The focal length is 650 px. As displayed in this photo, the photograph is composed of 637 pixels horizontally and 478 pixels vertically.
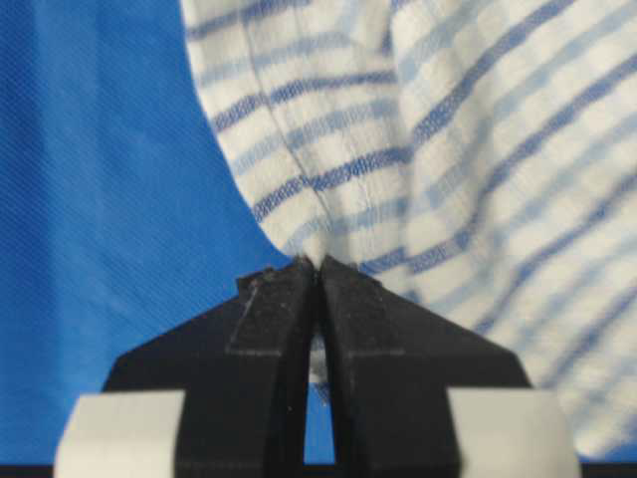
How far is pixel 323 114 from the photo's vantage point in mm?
167

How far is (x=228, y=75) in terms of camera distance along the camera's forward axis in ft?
0.551

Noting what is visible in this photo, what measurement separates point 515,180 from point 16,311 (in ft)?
0.477

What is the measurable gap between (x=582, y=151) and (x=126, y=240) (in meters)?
0.129

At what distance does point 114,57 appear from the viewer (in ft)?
0.562

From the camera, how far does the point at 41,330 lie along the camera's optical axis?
7.37 inches

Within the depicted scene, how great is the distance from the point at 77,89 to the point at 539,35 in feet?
0.409

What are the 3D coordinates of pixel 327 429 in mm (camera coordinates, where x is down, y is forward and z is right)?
(55, 197, 4)

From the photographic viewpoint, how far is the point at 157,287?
18.6 centimetres

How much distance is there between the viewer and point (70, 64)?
0.563 ft

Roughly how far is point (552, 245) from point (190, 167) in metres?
0.102

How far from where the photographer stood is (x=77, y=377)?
0.622 ft

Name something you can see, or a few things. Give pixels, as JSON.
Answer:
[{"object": "towel", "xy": [448, 130]}]

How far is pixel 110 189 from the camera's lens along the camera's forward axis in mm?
181

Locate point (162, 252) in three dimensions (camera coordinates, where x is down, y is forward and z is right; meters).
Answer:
(0.001, 0.184, -0.043)
